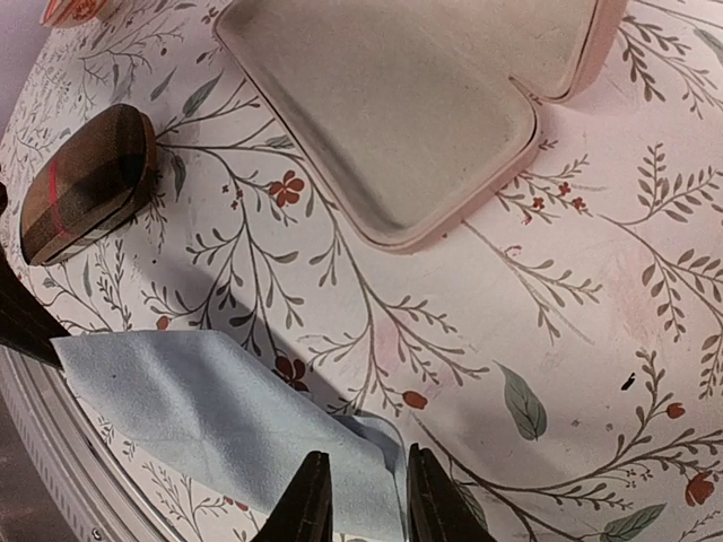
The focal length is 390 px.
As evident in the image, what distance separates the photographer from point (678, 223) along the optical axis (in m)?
0.093

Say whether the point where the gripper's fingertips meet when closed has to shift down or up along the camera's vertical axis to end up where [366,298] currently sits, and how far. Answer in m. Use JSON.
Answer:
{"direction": "up", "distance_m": 0.042}

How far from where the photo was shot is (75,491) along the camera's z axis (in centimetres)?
19.7

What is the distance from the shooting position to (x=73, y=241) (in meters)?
0.185

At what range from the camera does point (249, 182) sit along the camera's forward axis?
157 millimetres

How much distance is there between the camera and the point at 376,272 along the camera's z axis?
0.130m

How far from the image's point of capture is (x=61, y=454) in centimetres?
21.0

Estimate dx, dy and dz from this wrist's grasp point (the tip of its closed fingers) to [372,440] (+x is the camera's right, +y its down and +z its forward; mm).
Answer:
(2, 7, 30)

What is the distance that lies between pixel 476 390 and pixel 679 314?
70 mm

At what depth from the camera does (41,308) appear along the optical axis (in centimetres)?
10.5

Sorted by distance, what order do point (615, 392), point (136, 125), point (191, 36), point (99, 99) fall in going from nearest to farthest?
point (615, 392), point (136, 125), point (191, 36), point (99, 99)

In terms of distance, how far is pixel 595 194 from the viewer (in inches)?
4.12

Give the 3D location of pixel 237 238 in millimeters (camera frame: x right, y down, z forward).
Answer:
(-53, -12, 155)

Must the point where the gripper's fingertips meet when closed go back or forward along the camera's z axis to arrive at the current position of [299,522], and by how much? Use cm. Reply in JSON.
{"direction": "back", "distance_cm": 3.1}

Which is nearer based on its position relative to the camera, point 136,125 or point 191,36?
point 136,125

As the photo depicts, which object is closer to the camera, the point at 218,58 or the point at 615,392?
the point at 615,392

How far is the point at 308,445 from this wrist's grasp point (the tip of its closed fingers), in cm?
3.5

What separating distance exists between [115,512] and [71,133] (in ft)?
0.967

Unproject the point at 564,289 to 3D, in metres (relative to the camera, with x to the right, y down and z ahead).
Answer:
(0.061, 0.006, 0.106)

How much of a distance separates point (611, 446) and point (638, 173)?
87 mm

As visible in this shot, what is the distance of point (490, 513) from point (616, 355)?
6.5 centimetres

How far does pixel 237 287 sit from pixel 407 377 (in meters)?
0.078

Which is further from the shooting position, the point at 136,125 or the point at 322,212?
the point at 136,125

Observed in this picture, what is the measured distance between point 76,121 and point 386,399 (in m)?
0.329

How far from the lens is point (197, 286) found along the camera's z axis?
0.533 feet

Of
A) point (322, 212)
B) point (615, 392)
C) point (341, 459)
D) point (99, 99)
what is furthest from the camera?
point (99, 99)

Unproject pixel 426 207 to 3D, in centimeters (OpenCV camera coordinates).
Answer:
(2.0, -2.0, 12.2)
